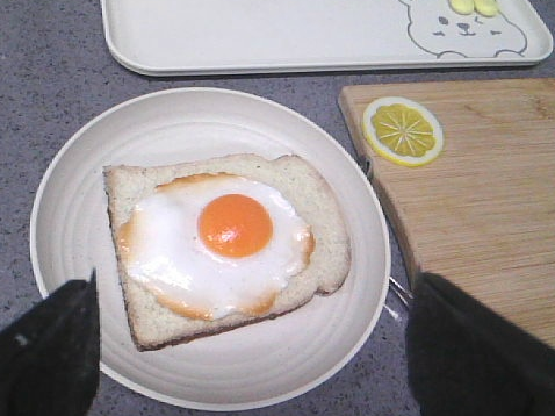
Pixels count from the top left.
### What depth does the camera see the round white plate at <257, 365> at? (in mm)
295

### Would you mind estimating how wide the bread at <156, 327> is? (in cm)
13.3

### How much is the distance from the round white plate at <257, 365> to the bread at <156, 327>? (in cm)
5.6

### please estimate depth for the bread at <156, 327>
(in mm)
286

